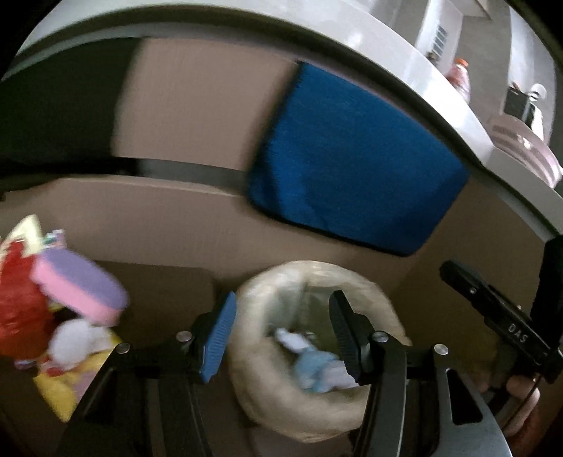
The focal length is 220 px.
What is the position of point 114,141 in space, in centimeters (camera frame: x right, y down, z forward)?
(-17.6, -10.0, 15.8)

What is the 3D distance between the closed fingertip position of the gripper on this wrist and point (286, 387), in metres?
0.096

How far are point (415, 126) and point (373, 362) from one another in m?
0.282

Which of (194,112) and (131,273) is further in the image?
(131,273)

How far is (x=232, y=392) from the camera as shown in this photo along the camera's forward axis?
0.157m

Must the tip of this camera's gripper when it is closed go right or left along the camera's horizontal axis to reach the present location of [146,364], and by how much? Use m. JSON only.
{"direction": "left", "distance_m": 0.049}

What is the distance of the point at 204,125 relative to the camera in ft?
0.601

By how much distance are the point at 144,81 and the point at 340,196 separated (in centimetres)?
26.2

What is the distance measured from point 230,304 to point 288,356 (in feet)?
0.413

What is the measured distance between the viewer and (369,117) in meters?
0.204

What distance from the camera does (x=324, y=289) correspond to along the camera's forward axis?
1.034 feet

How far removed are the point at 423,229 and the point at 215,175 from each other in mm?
361

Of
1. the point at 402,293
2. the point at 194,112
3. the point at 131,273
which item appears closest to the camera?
the point at 194,112

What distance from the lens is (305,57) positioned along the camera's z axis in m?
0.157

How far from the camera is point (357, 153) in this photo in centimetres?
23.0

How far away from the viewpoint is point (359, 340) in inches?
2.88

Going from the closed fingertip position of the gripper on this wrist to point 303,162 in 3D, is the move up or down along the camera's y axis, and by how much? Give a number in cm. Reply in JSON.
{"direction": "up", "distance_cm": 11.5}

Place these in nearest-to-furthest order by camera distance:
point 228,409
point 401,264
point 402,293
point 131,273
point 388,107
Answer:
point 228,409
point 388,107
point 131,273
point 401,264
point 402,293

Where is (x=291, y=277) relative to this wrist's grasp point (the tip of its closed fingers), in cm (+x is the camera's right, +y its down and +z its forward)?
(1.3, 1.9, 15.2)

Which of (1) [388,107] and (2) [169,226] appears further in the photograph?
(2) [169,226]

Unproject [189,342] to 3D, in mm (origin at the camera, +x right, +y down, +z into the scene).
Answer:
(-36, 41, 71)

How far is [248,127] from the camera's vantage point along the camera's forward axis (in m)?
0.195

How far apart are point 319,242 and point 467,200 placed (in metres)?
0.334

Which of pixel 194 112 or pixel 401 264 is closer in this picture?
pixel 194 112

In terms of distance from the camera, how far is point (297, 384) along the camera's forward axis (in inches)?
6.18

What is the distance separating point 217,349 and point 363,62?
10.99 inches

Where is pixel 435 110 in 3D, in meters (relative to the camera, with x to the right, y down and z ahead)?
(0.212, -0.177, 0.206)
